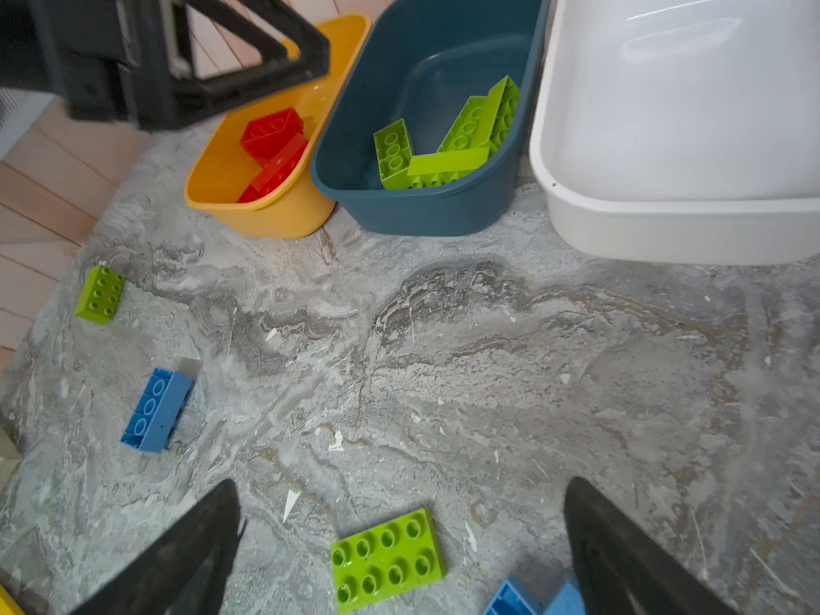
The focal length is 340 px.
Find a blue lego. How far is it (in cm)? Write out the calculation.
Position in the image: (163, 400)
Edge pixels: (139, 402), (176, 420)
Span in pixels = √((176 − 139)² + (420 − 402)²) = 41 px
Physical span ≈ 3.8 cm
Depth = focal length × physical span / span in pixels = 340 × 3.8 / 41 = 31.5 cm
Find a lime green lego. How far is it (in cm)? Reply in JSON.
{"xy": [388, 560], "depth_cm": 19.6}
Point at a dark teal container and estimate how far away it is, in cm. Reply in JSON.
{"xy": [439, 49], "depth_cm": 37.4}
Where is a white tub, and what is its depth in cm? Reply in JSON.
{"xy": [723, 139], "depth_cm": 22.7}
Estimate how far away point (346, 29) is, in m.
0.388
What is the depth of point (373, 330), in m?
0.278
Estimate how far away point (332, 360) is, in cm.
28.2
